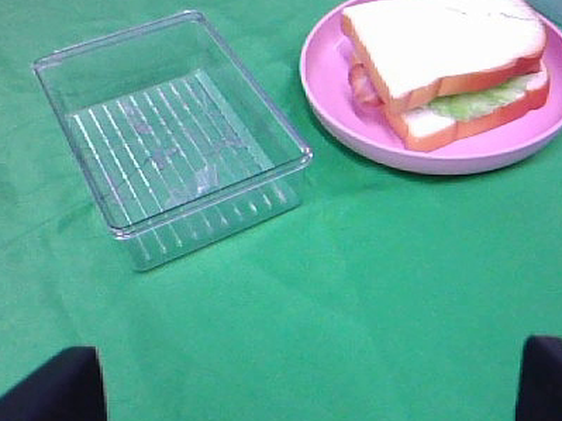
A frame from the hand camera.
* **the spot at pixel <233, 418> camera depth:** 14.9 inches
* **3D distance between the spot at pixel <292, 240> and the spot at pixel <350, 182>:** 2.5 inches
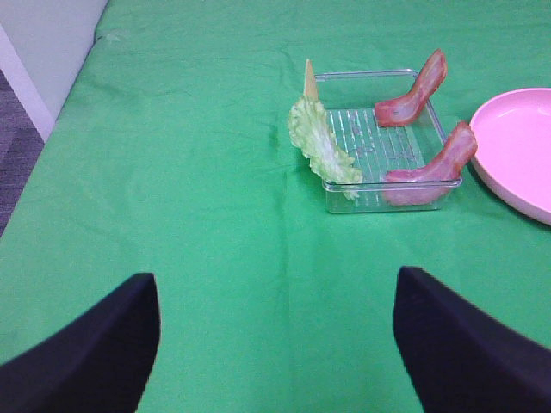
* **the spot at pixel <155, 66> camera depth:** 25.2 inches
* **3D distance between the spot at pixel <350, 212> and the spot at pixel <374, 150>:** 4.0 inches
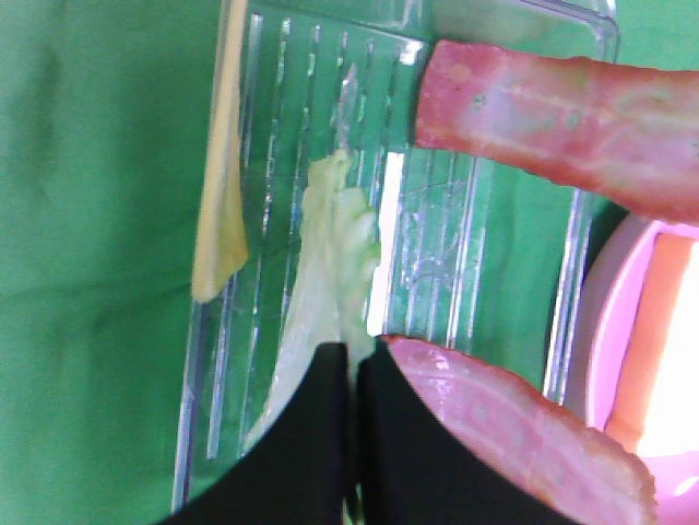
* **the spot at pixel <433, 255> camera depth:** 9.0 inches
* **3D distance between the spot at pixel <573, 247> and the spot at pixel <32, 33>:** 9.1 inches
